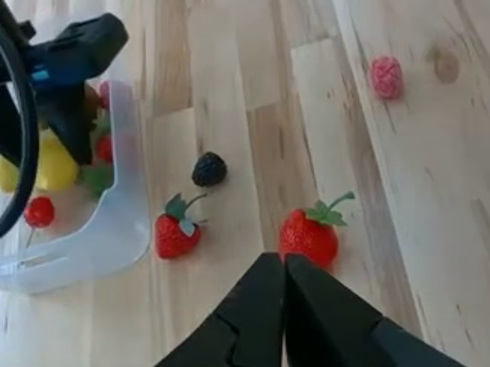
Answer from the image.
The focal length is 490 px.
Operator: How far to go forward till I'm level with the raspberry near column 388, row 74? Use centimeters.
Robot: 26
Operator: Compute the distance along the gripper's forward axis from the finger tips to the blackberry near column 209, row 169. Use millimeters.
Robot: 241
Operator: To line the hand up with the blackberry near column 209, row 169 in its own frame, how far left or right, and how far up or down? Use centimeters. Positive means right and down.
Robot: (-4, 5)
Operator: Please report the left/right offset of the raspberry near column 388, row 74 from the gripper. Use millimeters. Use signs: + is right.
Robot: 91
